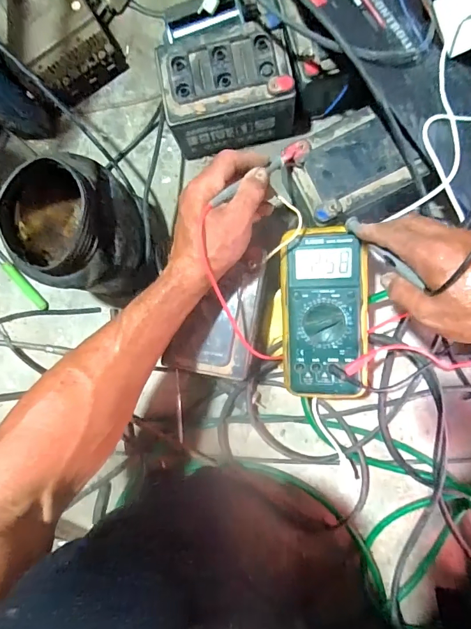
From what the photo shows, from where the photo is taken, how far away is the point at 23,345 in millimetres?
583

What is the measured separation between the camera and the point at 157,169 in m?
0.558

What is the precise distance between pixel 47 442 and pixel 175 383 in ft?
0.800

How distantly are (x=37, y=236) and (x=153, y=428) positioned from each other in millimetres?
285

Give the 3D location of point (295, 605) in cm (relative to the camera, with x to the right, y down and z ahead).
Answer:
(7.6, 37.2, 51.5)

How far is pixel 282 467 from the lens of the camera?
0.526 m

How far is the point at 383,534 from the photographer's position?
51.6 cm

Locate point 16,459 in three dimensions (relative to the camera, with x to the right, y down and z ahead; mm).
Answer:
(-156, 103, 286)

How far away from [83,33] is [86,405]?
1.574 feet

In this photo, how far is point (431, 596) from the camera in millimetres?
493

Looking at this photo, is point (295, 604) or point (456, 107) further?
point (295, 604)

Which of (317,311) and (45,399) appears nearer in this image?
(45,399)

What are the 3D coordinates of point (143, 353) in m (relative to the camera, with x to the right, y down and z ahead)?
(-0.081, 0.034, 0.354)

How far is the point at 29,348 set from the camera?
1.917 ft

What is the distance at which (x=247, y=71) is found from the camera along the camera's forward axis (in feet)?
1.499

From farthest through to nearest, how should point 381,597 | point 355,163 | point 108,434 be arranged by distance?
point 381,597 > point 355,163 > point 108,434

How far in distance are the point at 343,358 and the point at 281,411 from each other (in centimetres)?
12.9

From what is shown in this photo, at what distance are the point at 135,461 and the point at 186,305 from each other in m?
0.282

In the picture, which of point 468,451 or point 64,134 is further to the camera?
point 64,134

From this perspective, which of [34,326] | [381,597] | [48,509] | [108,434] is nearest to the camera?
[48,509]

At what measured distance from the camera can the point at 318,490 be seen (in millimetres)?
522

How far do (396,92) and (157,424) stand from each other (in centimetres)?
48.5

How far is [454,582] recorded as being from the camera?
1.606ft
